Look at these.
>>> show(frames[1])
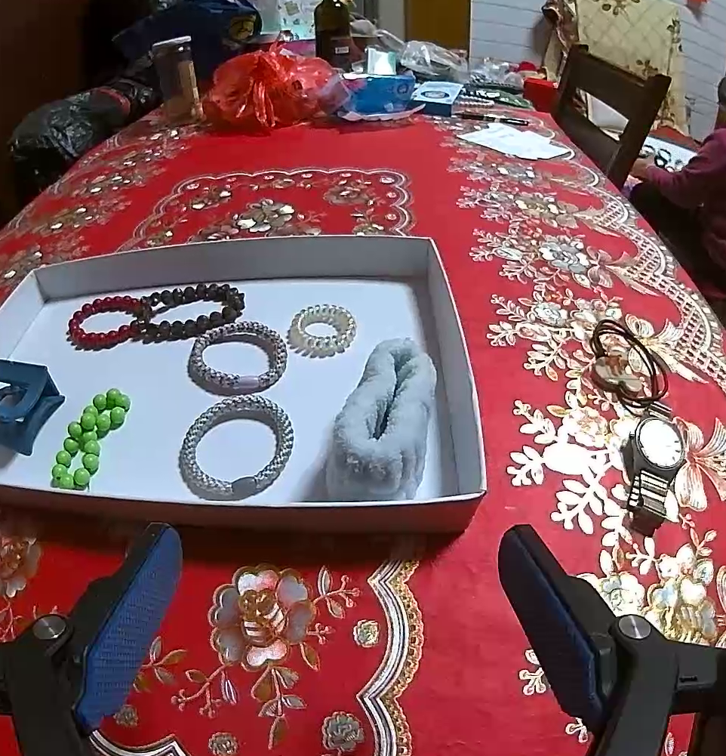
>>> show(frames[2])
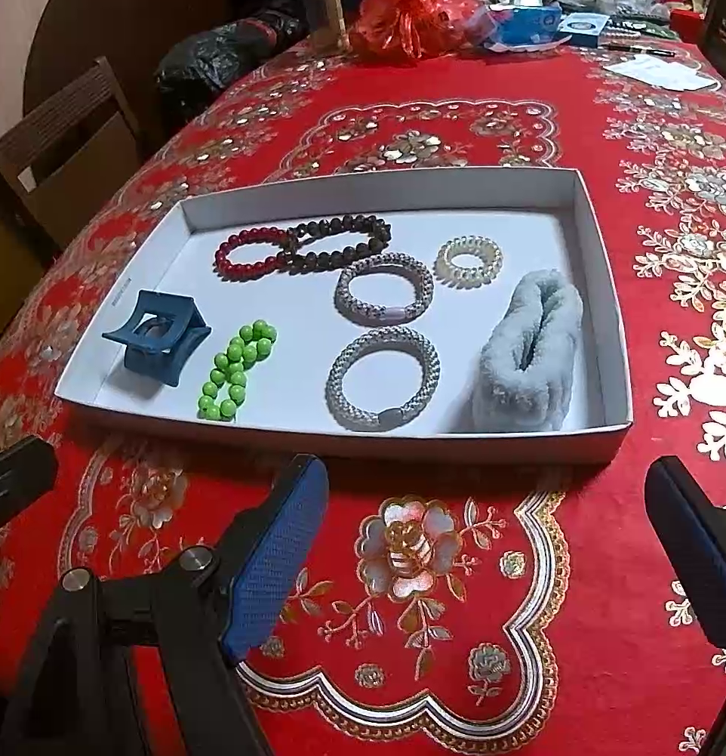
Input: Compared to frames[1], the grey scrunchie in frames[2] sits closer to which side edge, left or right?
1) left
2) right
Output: 2)
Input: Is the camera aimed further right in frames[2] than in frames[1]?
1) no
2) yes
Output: 1)
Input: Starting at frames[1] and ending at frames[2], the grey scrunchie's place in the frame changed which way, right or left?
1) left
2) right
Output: 2)
